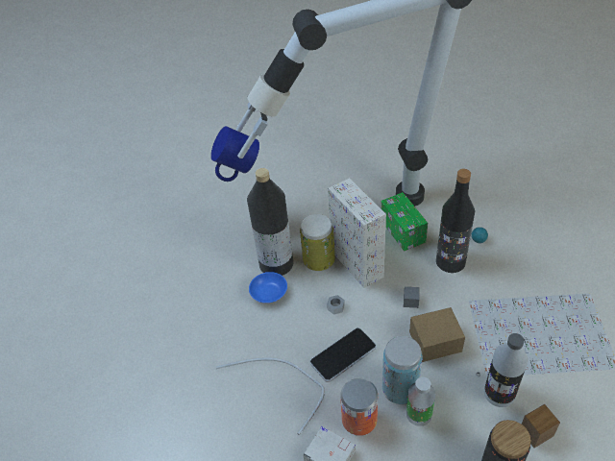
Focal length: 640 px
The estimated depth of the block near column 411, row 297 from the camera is 149 cm.
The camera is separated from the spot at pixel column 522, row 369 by 122 cm.
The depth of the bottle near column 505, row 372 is 122 cm.
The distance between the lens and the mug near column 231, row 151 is 147 cm.
